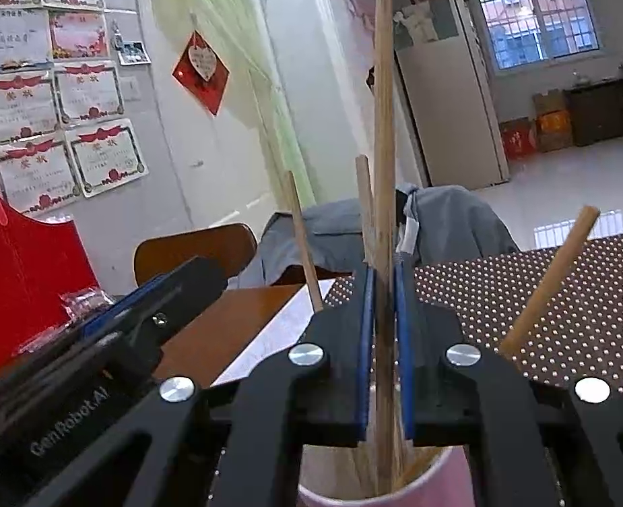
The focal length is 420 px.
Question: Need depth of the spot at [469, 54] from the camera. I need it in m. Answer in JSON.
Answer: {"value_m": 2.98}

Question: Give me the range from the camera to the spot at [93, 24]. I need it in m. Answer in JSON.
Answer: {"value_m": 1.10}

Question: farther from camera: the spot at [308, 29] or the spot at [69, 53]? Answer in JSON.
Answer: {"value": "spot at [308, 29]"}

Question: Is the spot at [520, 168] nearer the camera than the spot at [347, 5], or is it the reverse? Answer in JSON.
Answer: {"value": "spot at [347, 5]"}

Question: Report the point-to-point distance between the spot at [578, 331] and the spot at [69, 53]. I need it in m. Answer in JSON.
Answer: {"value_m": 1.40}

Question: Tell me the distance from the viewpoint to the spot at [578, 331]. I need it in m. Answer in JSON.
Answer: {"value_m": 0.32}

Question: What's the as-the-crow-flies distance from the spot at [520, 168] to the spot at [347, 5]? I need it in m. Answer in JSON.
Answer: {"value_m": 2.26}

